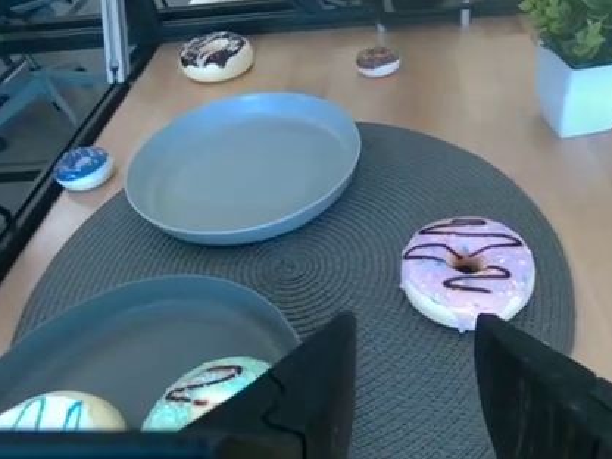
Tell me which way, left or right, the TCP should go for the cream donut seen at (468,265). Answer: right
Quick check: fingertips to the cream donut seen at (468,265), along the approach axis, how far in centimeters? Roughly is fine. Answer: 17 centimeters
